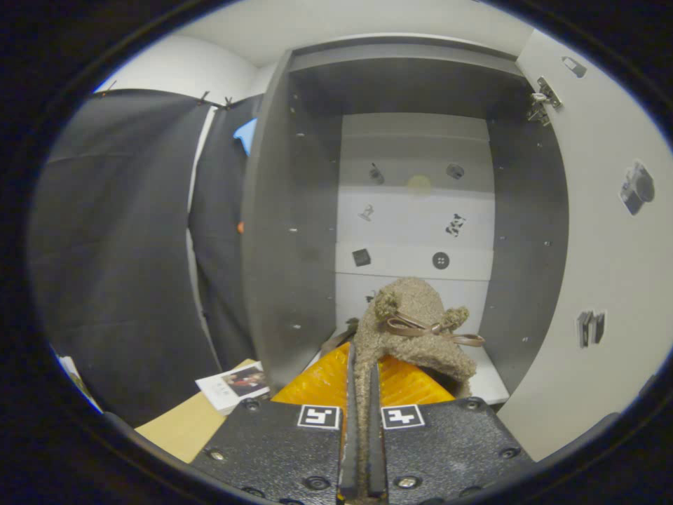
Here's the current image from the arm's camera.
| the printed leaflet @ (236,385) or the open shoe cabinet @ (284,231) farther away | the printed leaflet |
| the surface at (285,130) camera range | 0.278 m |
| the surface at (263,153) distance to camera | 0.243 m |
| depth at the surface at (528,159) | 0.238 m |
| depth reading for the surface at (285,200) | 0.304 m |
